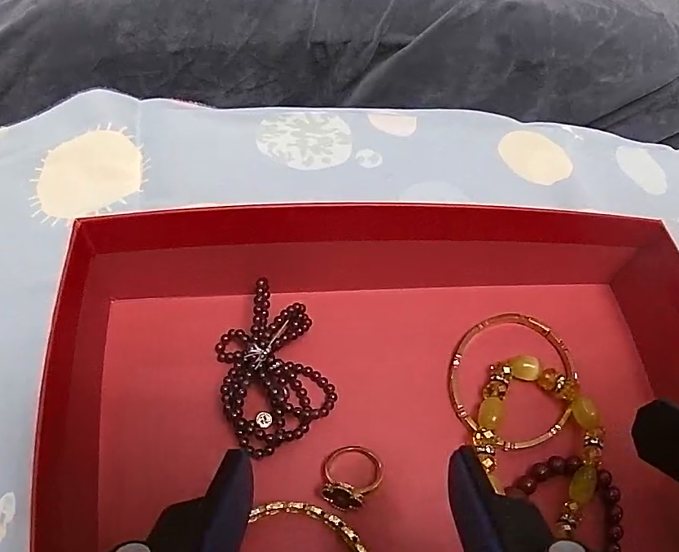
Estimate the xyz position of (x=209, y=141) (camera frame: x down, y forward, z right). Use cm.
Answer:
(-7.3, 25.6, -6.9)

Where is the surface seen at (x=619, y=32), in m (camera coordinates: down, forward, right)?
(-0.432, 0.690, 0.471)

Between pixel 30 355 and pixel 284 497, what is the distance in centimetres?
11.6

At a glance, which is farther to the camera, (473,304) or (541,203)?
(541,203)

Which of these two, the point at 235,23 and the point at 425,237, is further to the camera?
the point at 235,23

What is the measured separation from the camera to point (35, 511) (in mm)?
98

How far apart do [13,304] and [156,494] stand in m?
0.11

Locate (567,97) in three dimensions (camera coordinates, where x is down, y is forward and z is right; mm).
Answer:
(-310, 749, 380)

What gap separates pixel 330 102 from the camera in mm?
721

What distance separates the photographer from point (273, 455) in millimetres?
163

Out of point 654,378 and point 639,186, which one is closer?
point 654,378

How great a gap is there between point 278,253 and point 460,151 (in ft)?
0.48

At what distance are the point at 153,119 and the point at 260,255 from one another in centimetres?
13.8

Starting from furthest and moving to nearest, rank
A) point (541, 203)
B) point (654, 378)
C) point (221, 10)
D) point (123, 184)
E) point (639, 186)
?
point (221, 10) → point (639, 186) → point (541, 203) → point (123, 184) → point (654, 378)

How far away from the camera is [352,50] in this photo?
2.128ft

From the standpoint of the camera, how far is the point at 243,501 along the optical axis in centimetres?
10.4

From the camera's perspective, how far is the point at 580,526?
0.16 meters

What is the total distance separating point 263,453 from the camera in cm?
16.1

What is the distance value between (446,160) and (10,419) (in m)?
0.25

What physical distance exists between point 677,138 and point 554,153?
0.82m

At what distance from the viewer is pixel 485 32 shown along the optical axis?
2.170 feet

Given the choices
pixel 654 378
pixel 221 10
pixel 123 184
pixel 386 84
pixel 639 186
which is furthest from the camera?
pixel 386 84

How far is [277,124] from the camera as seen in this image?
0.27 metres
